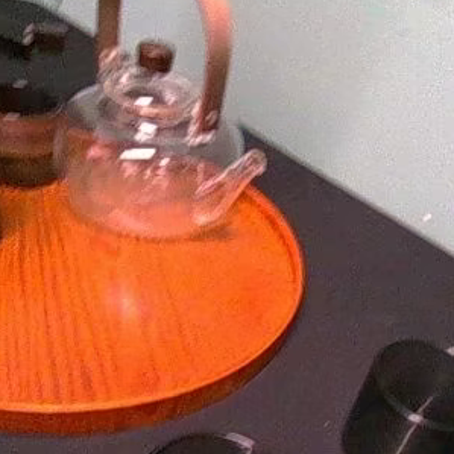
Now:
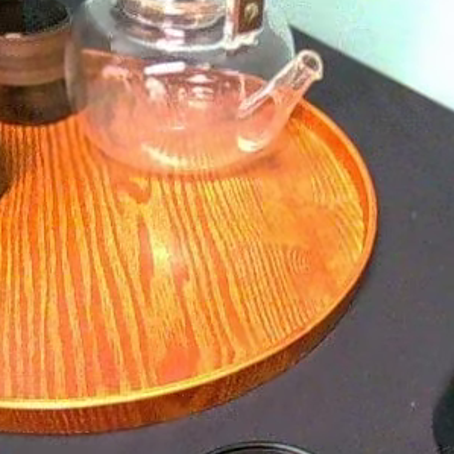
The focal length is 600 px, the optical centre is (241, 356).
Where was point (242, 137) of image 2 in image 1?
[197, 212]
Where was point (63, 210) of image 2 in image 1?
[47, 259]
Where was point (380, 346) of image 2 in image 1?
[303, 379]
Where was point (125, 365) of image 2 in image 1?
[101, 382]
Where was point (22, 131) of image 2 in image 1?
[12, 192]
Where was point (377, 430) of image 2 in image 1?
[299, 440]
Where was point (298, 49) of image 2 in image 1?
[247, 148]
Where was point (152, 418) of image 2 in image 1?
[123, 424]
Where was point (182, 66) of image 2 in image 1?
[152, 153]
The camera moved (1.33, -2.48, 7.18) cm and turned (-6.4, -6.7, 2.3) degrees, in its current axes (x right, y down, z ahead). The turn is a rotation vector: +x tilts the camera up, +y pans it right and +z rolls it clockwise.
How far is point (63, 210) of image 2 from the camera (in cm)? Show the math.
In image 1: (47, 259)
Lens distortion: small
Corrected for the turn = (47, 259) rotated by (6.4, 6.7, -2.3) degrees = (113, 199)
Parallax in x = 113 − 63 = 50 px
Pixels from centre = 113 − 241 = -128 px
Depth = (focal length × move right − pixels from centre × move ahead) / parallax = (600 × 1.33 − (-128) × 7.18) / 50 = (798 − (-919.04)) / 50 = 1717.04 / 50 = 34.3 cm
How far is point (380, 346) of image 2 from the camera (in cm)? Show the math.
In image 1: (303, 379)
Lens distortion: small
Corrected for the turn = (303, 379) rotated by (6.4, 6.7, -2.3) degrees = (375, 308)
Parallax in y = 308 − 346 = -38 px
Pixels from centre = 308 − 356 = -48 px
Depth = (focal length × move down − pixels from centre × move ahead) / parallax = (600 × (-2.48) − (-48) × 7.18) / (-38) = (-1488 − (-344.64)) / (-38) = -1143.36 / (-38) = 30.1 cm
